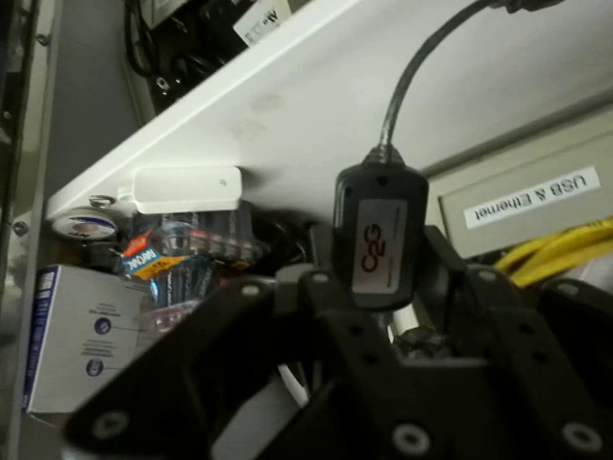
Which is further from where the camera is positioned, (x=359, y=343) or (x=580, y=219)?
(x=580, y=219)

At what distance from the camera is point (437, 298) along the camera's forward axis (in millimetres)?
144

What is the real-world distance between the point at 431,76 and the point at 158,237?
19.8 cm

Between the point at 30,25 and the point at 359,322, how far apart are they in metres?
0.452

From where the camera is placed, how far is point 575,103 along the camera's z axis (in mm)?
299

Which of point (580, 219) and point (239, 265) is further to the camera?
point (239, 265)

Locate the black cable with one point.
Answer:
[381,243]

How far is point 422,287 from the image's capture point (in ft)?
0.525

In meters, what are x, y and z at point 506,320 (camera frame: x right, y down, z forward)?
(0.042, 0.019, 0.100)

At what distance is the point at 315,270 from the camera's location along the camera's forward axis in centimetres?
12.9

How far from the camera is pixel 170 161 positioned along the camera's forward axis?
303 millimetres

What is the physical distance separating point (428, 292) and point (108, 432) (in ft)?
0.348

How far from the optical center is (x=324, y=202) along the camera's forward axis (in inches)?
15.50

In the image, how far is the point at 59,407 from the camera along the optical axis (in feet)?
0.991

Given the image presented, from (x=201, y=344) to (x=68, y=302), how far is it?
0.887ft

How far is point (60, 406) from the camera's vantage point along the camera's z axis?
0.993 feet

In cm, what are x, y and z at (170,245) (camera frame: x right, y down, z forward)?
(-9.1, 1.0, 31.1)

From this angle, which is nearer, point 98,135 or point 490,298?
point 490,298
